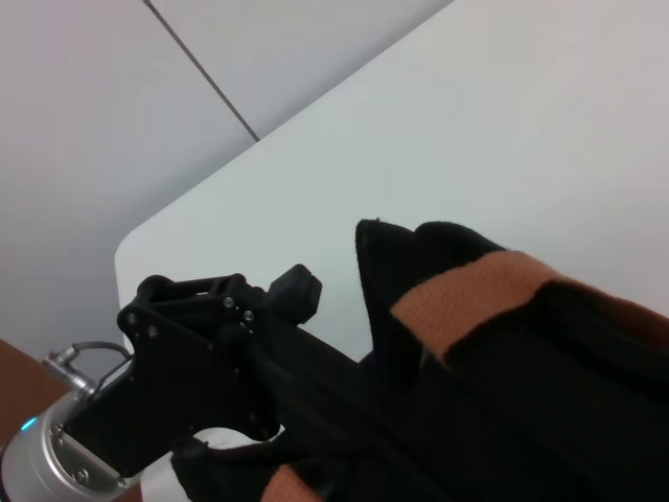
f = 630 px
Nearer to camera: the surface at x=627, y=284, or the surface at x=411, y=213?

The surface at x=627, y=284 is closest.

Is the surface at x=24, y=151 at less than 47 centimeters from the camera? Answer yes or no.

no

Can you measure the surface at x=24, y=151 to the surface at x=78, y=71? Report lengths in cm.

Roughly 9.9 centimeters.

